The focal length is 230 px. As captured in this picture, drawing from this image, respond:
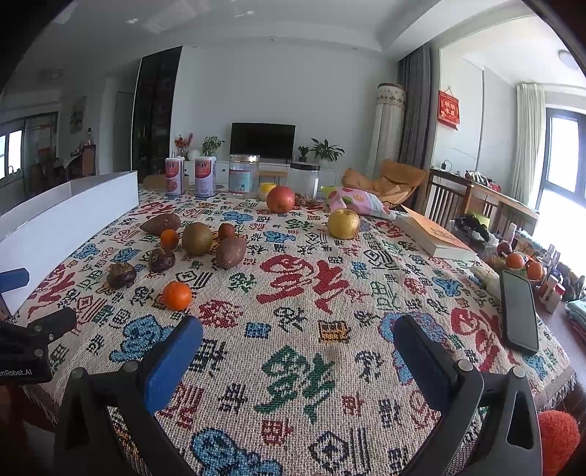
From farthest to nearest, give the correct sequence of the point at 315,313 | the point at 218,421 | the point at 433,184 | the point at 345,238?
1. the point at 433,184
2. the point at 345,238
3. the point at 315,313
4. the point at 218,421

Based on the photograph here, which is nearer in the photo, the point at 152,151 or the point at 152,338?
the point at 152,338

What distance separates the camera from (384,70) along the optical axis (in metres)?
2.260

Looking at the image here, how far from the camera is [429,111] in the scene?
1868mm

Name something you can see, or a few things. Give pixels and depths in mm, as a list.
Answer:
- red apple (279, 199): 507 mm
- counter (300, 278): 298 mm

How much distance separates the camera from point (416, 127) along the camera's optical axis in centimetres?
210.6

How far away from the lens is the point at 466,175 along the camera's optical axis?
1.837 meters

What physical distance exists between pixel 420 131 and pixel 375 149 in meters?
0.667

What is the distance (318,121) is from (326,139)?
0.276 metres

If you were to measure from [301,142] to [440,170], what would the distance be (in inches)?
70.46

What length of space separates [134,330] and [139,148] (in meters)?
3.784

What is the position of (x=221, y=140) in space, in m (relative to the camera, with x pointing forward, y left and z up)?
(2.767, 1.049, 1.565)

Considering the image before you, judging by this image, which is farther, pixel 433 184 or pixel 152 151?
pixel 152 151

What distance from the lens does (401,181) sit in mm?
2139

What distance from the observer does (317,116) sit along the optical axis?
2624 millimetres

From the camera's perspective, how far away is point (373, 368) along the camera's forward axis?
17.4 cm

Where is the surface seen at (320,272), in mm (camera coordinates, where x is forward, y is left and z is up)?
(317, -33, -28)

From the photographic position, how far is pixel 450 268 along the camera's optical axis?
1.210 ft
